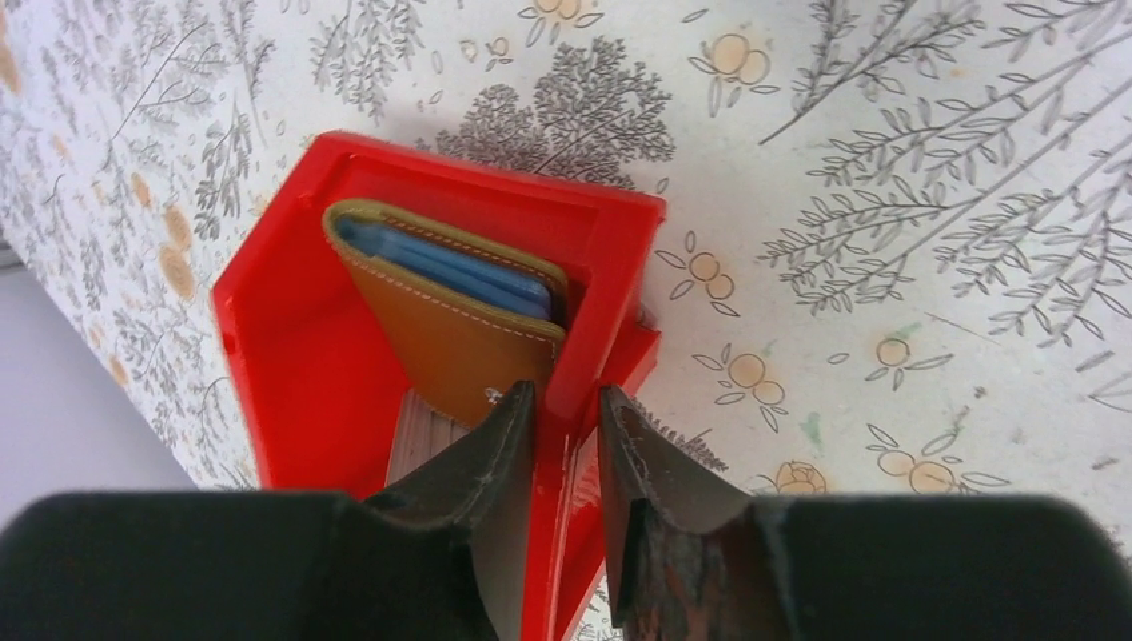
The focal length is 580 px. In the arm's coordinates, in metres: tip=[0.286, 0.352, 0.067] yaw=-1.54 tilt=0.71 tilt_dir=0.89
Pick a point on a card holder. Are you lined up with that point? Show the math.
Card holder: pixel (473, 346)
Where the gripper would land if lowered straight down: (667, 316)
Error right in the picture: about -0.029 m
Error up in the picture: about 0.009 m (as if seen from straight overhead; perspective puts the point's pixel below the landing spot)
Picture right, in the arm's axes = (cos(yaw), sin(yaw)) = (cos(-1.54), sin(-1.54)) = (0.031, -1.000)
Picture up, in the arm's axes = (-sin(yaw), cos(yaw)) = (1.000, 0.031)
Move = error right * picture right + error up * picture up = -0.029 * (0.031, -1.000) + 0.009 * (1.000, 0.031) = (0.008, 0.029) m
New position = tip + move = (0.286, 0.352) + (0.008, 0.029) = (0.294, 0.381) m
Length of the move = sqrt(0.008^2 + 0.029^2) = 0.030 m
Lined up (within 0.02 m)? 0.030 >= 0.02, so no
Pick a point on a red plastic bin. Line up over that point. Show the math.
Red plastic bin: pixel (319, 381)
Where the gripper would land if lowered straight down: (667, 316)
Error right in the picture: about -0.105 m
Error up in the picture: about -0.025 m
Picture right, in the arm's axes = (cos(yaw), sin(yaw)) = (cos(-1.54), sin(-1.54)) = (0.031, -1.000)
Picture up, in the arm's axes = (-sin(yaw), cos(yaw)) = (1.000, 0.031)
Move = error right * picture right + error up * picture up = -0.105 * (0.031, -1.000) + (-0.025) * (1.000, 0.031) = (-0.028, 0.104) m
New position = tip + move = (0.286, 0.352) + (-0.028, 0.104) = (0.258, 0.456) m
Length of the move = sqrt((-0.028)^2 + 0.104^2) = 0.108 m
Lined up before the move (within 0.02 m)? 0.108 >= 0.02, so no
